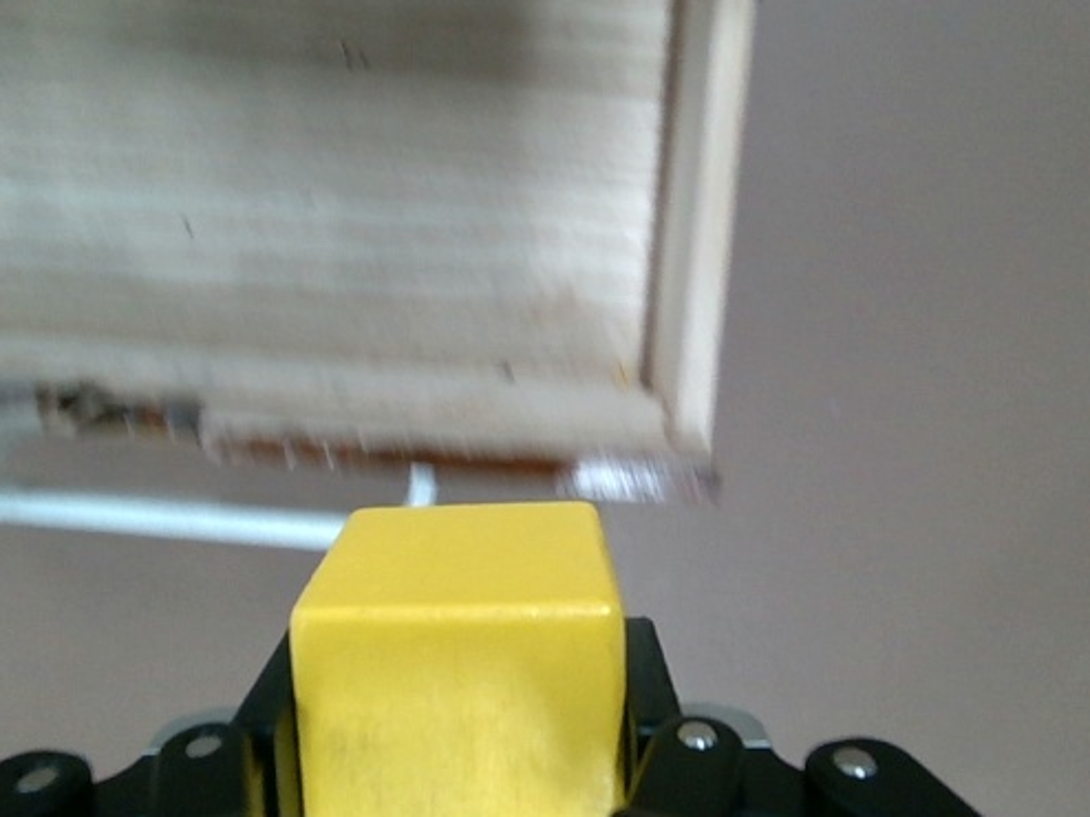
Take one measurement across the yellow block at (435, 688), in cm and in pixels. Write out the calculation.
Actual span ≈ 4.9 cm
Edges: (296, 688), (623, 688)
Span in the image = 623 - 296 = 327 px
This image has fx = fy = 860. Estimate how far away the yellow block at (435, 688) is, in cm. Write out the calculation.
Distance from the camera = focal length * actual span / span in the image = 860 * 4.9 / 327 = 12.9 cm
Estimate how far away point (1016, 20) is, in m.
0.411
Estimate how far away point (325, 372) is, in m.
0.275
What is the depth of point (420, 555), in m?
0.149
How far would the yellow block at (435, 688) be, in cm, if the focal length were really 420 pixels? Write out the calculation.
Distance from the camera = focal length * actual span / span in the image = 420 * 4.9 / 327 = 6.3 cm
